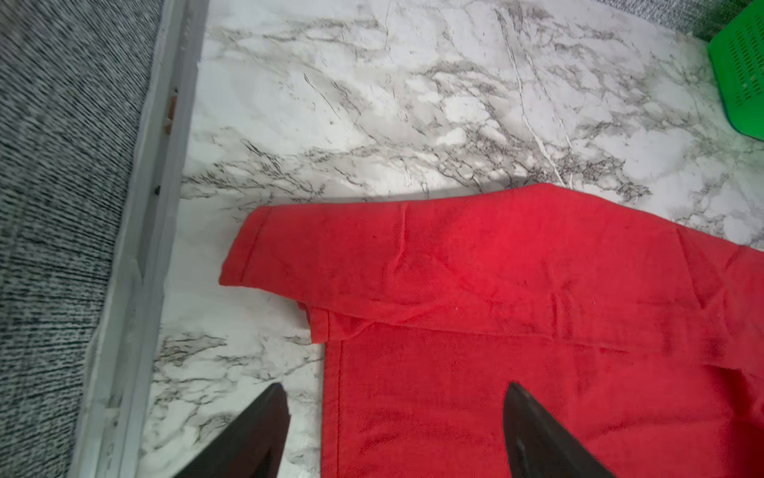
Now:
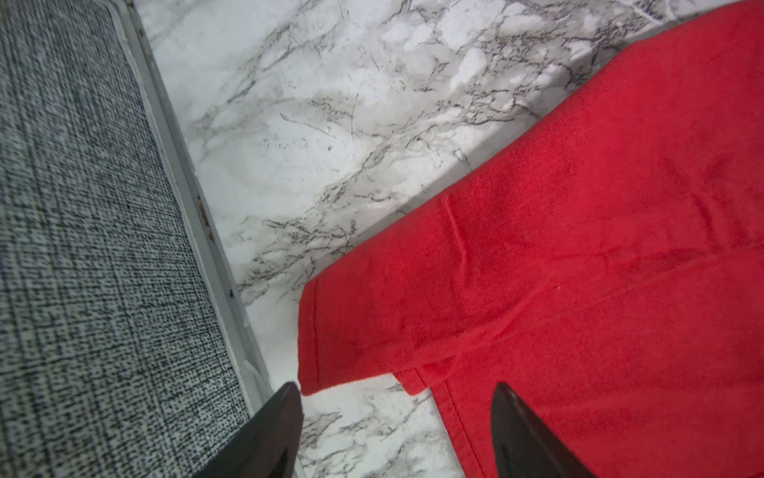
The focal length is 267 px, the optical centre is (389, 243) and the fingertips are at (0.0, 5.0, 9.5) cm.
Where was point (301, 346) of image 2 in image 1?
[236, 244]
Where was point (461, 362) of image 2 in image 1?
[364, 332]
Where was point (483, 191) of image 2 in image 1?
[432, 214]
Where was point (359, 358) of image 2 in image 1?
[286, 277]
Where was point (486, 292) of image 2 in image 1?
[407, 284]
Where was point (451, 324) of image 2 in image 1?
[372, 293]
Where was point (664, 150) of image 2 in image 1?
[545, 257]
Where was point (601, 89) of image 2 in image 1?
[523, 197]
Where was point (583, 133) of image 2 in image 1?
[506, 215]
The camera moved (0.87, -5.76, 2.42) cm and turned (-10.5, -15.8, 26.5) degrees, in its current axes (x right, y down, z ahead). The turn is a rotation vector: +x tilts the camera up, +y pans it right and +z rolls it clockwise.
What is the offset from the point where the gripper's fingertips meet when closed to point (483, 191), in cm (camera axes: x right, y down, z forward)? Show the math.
In image 1: (432, 214)
Lens distortion: small
With the camera's turn undone = (432, 214) rotated by (10.5, 15.8, -26.5) degrees = (482, 123)
Shift in y = 123 - 191 = -68 px
Pixels from centre = 123 - 243 = -120 px
Depth = (focal length * move down - pixels from centre * move ahead) / shift = (267 * (-5.76) - (-120) * 2.42) / (-68) = (-1537.92 - (-290.4)) / (-68) = -1247.52 / (-68) = 18.3 cm
Right of the camera: about 6.4 cm
Down from the camera: about -3.4 cm
Offset = (right, down, depth) - fingertips = (6.4, -3.4, 18.3) - (0.0, 5.0, 9.5) = (6.4, -8.4, 8.8) cm
If I closed now, would that point be between the fingertips? no
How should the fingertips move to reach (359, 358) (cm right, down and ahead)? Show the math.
In image 1: (286, 277)
Lens distortion: small
With the camera's turn undone = (286, 277) rotated by (10.5, 15.8, -26.5) degrees = (376, 252)
Shift in y = 252 - 358 = -106 px
Pixels from centre = 252 - 243 = 9 px
Depth = (focal length * move down - pixels from centre * move ahead) / shift = (267 * (-5.76) - 9 * 2.42) / (-106) = (-1537.92 - 21.78) / (-106) = -1559.7 / (-106) = 14.7 cm
Right of the camera: about -1.7 cm
Down from the camera: about 5.9 cm
Offset = (right, down, depth) - fingertips = (-1.7, 5.9, 14.7) - (0.0, 5.0, 9.5) = (-1.7, 0.9, 5.2) cm
If I closed now, would that point be between the fingertips? no
